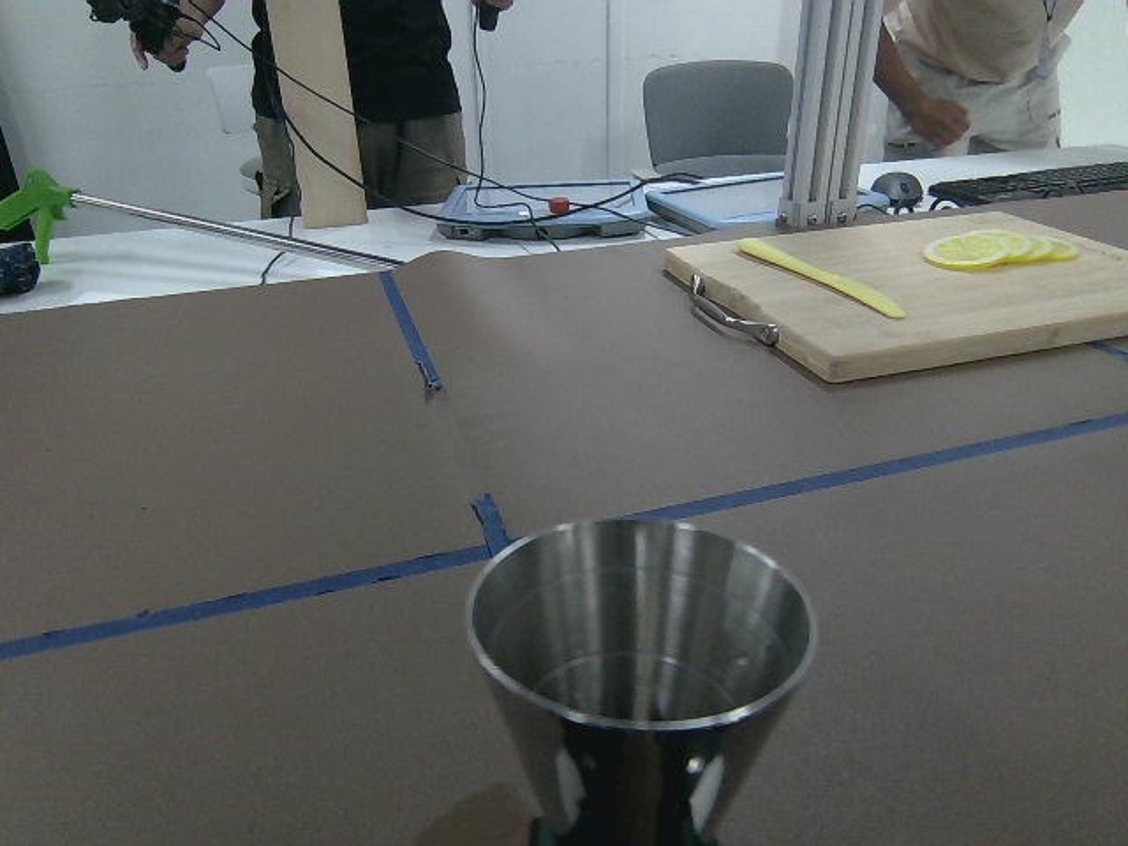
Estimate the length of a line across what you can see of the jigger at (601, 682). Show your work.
True span: about 6.5 cm
Endpoints: (490, 682), (799, 682)
Span in the image = 799 - 490 = 309 px
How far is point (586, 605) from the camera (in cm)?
22.0
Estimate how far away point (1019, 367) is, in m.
0.479
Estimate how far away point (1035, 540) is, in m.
0.333
